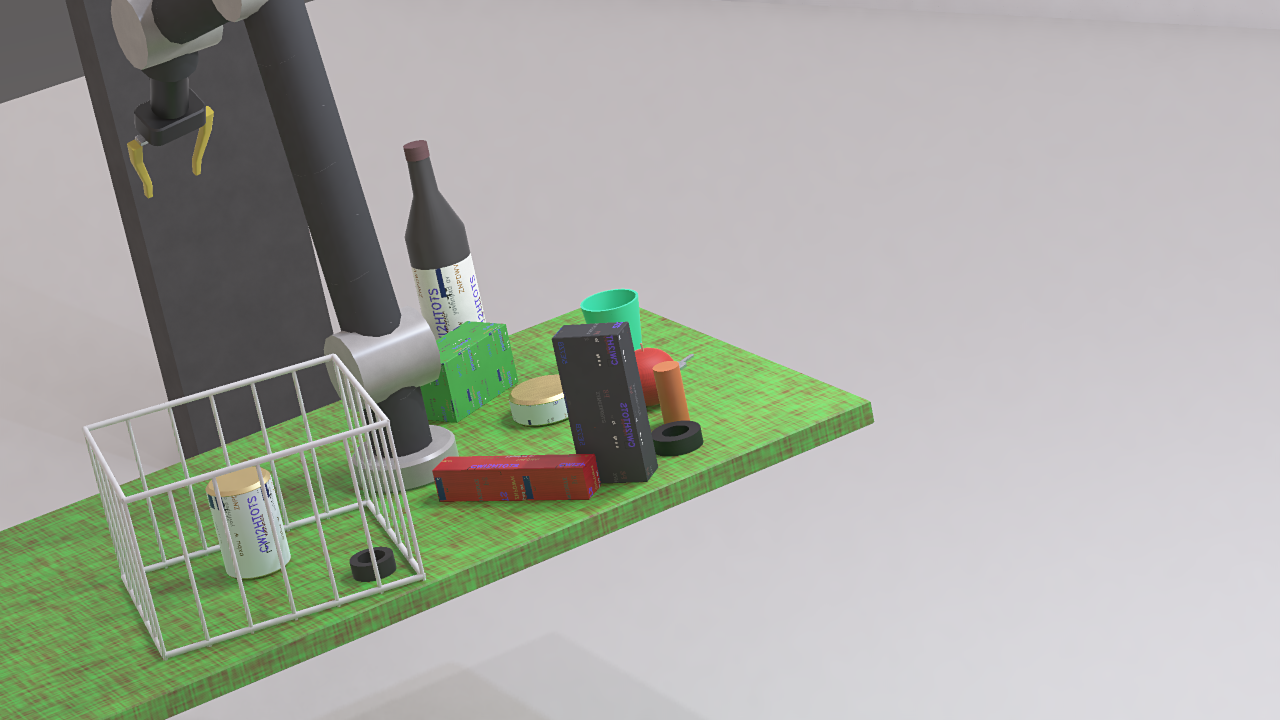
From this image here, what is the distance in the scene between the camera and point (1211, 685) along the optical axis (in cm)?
464.1

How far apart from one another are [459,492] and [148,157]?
192.3 cm

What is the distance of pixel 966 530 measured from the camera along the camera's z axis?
5.239 metres

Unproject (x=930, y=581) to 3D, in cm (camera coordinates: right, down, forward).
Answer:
(41.8, 31.9, 510.0)

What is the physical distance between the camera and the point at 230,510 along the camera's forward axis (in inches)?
154.58

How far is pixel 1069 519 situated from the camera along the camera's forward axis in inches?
204.97

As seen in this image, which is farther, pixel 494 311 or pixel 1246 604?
pixel 494 311

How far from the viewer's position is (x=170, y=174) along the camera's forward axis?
19.159ft

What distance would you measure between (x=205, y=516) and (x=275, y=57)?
55.7 centimetres

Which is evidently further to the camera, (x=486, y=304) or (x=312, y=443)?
(x=486, y=304)

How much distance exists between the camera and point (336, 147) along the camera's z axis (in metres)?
4.044

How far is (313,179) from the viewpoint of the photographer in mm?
4042

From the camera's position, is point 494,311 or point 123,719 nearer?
point 123,719

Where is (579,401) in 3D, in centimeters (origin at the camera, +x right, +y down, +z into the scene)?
(-6.8, 4.7, 399.3)

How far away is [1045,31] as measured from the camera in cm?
751.7

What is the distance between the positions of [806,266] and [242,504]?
8.673 ft

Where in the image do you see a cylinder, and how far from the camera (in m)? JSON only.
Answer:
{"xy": [671, 392], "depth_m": 4.120}

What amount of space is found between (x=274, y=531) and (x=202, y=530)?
26.6 centimetres
